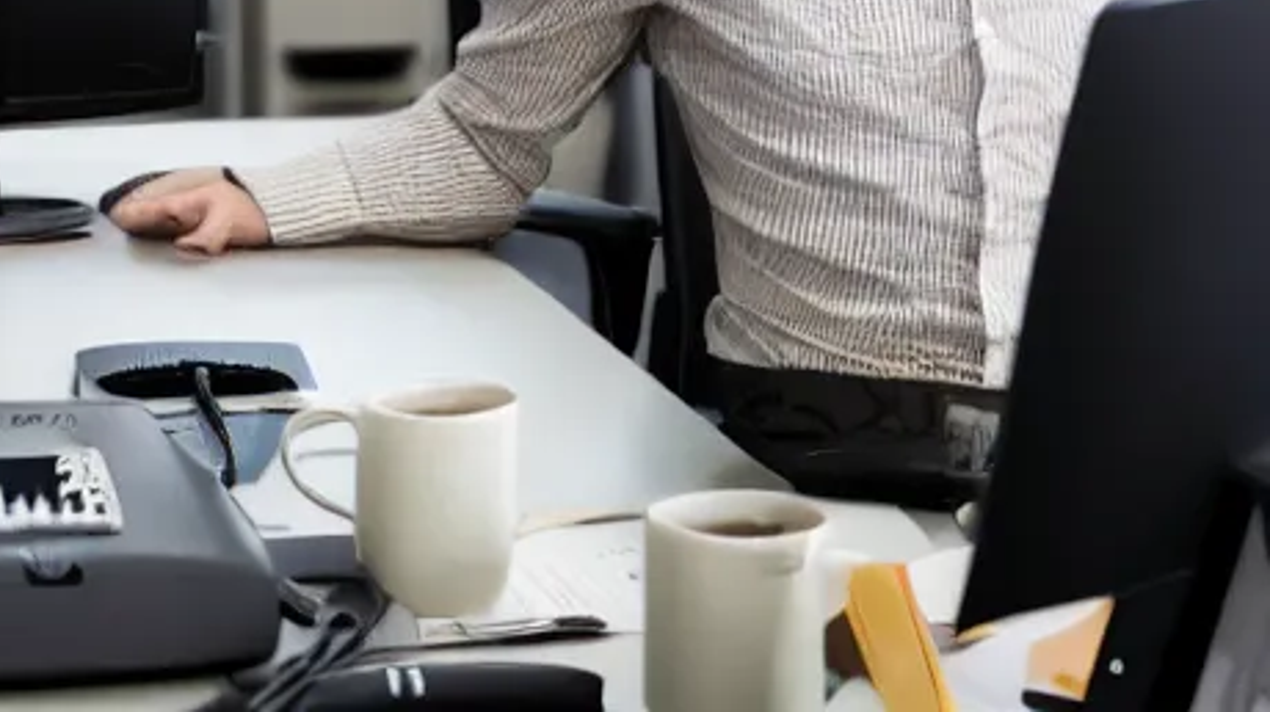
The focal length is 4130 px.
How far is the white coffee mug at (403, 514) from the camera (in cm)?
196.1
